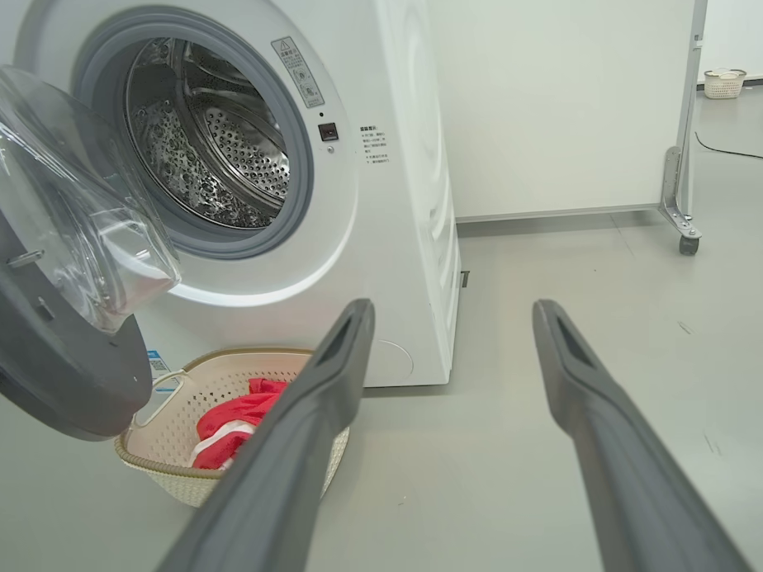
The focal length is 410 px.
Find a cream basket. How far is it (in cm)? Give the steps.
Location: (157, 442)
Opposite edges: (152, 478), (247, 350)
Apparent span = √((247 - 152)² + (478 - 350)²) = 159 px
True span ≈ 20.8 cm
Depth = focal length × true span / apparent span = 410 × 20.8 / 159 = 53.6 cm
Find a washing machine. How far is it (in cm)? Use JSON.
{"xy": [252, 67], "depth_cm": 42.8}
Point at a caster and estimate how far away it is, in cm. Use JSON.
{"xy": [689, 243], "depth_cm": 90.2}
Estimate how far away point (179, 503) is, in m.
0.561
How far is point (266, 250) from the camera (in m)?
0.562
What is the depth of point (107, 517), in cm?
55.6
